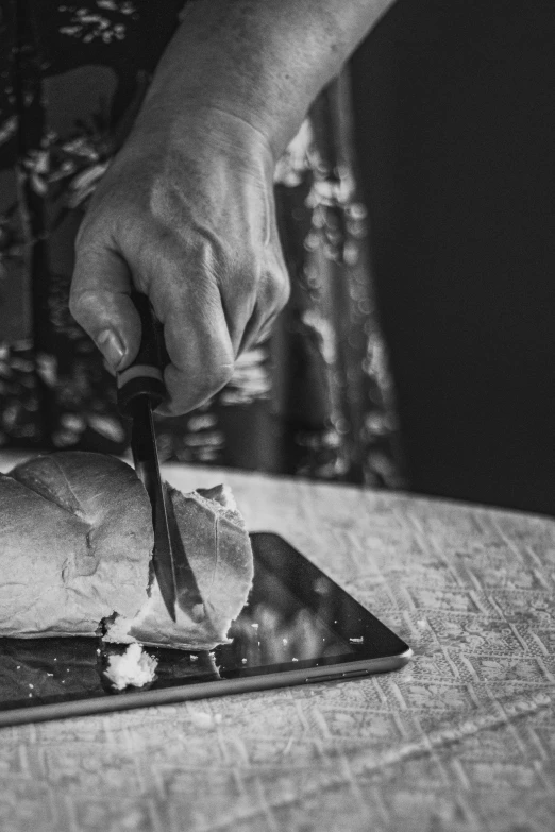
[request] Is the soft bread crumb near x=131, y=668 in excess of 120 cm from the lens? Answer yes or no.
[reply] No
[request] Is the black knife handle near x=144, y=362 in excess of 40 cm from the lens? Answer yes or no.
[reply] Yes
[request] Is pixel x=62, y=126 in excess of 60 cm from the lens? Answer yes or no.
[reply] Yes
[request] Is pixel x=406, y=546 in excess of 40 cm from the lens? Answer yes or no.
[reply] Yes
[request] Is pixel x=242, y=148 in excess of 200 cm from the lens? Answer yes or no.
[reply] No
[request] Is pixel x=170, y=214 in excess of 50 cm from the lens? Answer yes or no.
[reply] Yes
